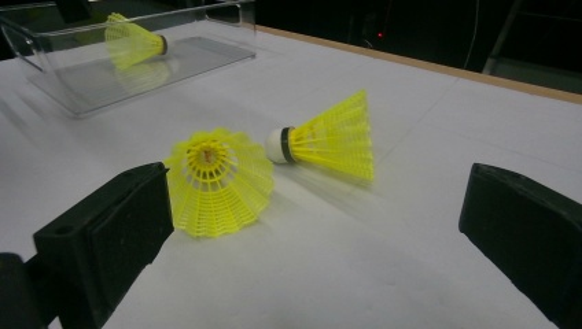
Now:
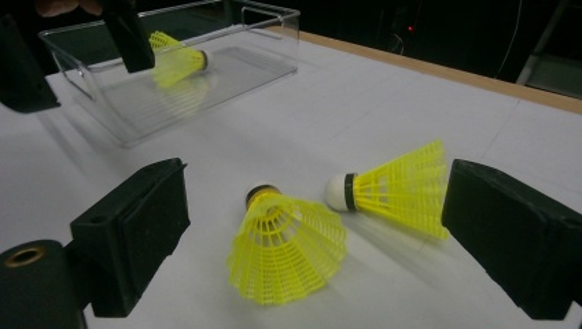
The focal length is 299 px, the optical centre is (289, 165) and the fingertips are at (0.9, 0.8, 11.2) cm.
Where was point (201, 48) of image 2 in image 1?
[160, 33]
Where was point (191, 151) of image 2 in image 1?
[145, 120]
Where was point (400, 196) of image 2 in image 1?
[331, 142]
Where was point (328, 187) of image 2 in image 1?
[267, 140]
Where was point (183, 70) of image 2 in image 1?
[142, 53]
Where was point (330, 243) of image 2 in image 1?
[261, 181]
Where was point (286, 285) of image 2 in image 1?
[220, 222]
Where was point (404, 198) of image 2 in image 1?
[334, 144]
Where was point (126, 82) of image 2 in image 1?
[84, 65]
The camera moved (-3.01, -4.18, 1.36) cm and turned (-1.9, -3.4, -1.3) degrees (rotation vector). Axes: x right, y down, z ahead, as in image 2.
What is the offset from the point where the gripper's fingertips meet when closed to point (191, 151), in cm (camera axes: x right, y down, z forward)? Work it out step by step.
Match in image 1: (145, 120)
Lens distortion: small
With the camera's turn undone = (145, 120) rotated by (1.9, 3.4, 1.3) degrees = (167, 108)
Disparity in y = 108 - 151 = -43 px
Pixels from centre = 108 - 165 = -57 px
Depth = (focal length * move down - pixels from centre * move ahead) / disparity = (299 * (-4.18) - (-57) * 1.36) / (-43) = (-1249.82 - (-77.52)) / (-43) = -1172.3 / (-43) = 27.3 cm
Right of the camera = (x - centre x) * depth / focal length = (191 - 289) * 27.3 / 299 = -8.9 cm
Down from the camera = (y - centre y) * depth / focal length = (151 - 165) * 27.3 / 299 = -1.3 cm
Offset = (right, down, depth) - fingertips = (-8.9, -1.3, 27.3) - (0.9, 0.8, 11.2) = (-9.8, -2.1, 16.1) cm
Between the fingers? no
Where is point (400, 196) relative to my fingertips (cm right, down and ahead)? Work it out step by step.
Match in image 1: (331, 142)
Lens distortion: small
With the camera's turn undone = (331, 142) rotated by (1.9, 3.4, 1.3) degrees = (350, 133)
Disparity in y = 133 - 196 = -63 px
Pixels from centre = 133 - 165 = -32 px
Depth = (focal length * move down - pixels from centre * move ahead) / disparity = (299 * (-4.18) - (-32) * 1.36) / (-63) = (-1249.82 - (-43.52)) / (-63) = -1206.3 / (-63) = 19.1 cm
Right of the camera = (x - centre x) * depth / focal length = (400 - 289) * 19.1 / 299 = 7.1 cm
Down from the camera = (y - centre y) * depth / focal length = (196 - 165) * 19.1 / 299 = 2.0 cm
Offset = (right, down, depth) - fingertips = (7.1, 2.0, 19.1) - (0.9, 0.8, 11.2) = (6.2, 1.2, 7.9) cm
Between the fingers? no
